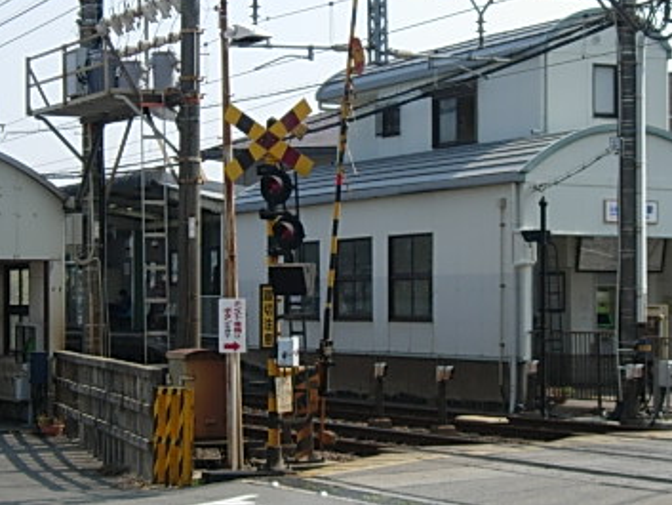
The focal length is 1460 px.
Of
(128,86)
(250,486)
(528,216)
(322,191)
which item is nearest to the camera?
(250,486)

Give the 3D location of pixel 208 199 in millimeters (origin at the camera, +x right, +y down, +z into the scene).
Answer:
(-2916, -1218, 33425)

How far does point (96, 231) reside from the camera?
82.7 feet

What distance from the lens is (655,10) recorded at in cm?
2396

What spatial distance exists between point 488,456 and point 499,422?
4605 mm

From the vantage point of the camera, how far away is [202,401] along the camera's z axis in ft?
63.8

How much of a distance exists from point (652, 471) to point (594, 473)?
69 centimetres

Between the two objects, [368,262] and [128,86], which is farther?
[368,262]

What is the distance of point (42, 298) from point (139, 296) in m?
4.92

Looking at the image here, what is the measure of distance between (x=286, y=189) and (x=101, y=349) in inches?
297

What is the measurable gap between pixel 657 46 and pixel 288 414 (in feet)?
56.5

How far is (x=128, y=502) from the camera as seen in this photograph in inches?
636

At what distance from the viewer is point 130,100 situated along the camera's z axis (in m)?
23.2

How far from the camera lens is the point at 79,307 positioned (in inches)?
1247

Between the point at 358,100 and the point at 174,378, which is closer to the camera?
the point at 174,378

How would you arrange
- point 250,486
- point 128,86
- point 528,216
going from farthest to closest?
point 528,216, point 128,86, point 250,486

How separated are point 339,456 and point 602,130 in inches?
404

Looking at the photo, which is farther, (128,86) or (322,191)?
(322,191)

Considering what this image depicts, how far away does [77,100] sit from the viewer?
24.4 m

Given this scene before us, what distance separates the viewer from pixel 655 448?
20.1 metres

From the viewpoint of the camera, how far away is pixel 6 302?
2924 cm

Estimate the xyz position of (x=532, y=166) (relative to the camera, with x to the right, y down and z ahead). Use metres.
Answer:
(3.67, -1.60, 27.63)

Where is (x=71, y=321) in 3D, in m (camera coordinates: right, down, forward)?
(-5.87, 1.52, 32.25)
